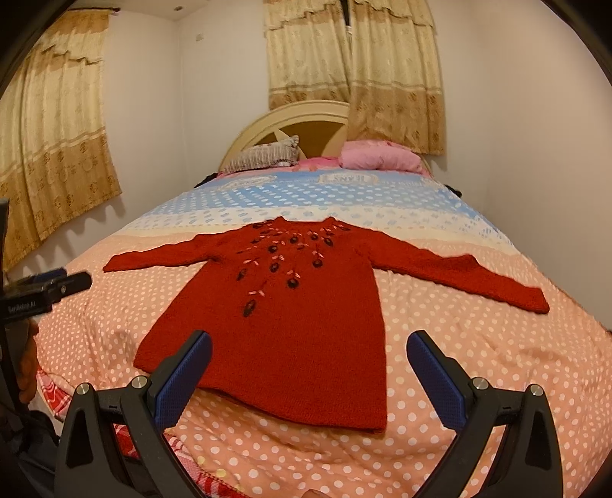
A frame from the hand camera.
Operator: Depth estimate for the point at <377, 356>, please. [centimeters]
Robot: 24.8
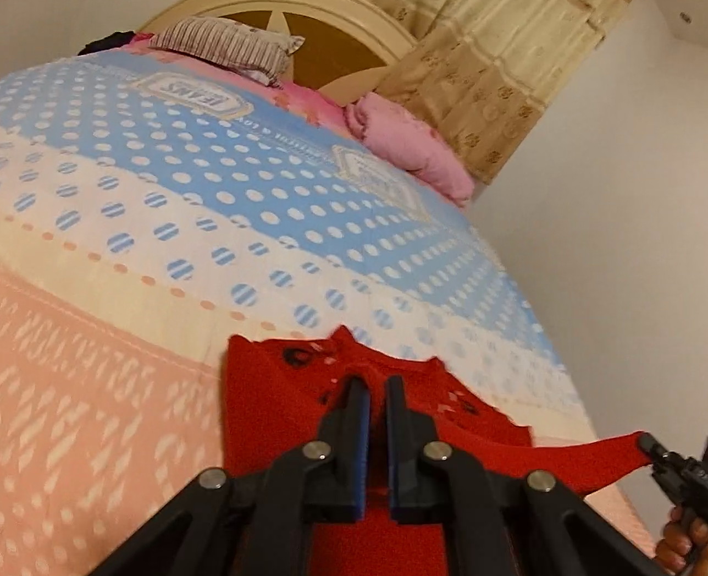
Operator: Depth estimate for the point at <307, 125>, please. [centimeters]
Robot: 95.2
